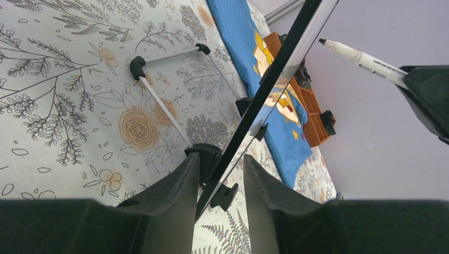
the marker located at [368, 63] left/right of gripper = right
the marker located at [368, 63] forward offset from the fingertips along the approach axis (cm) = 6.5
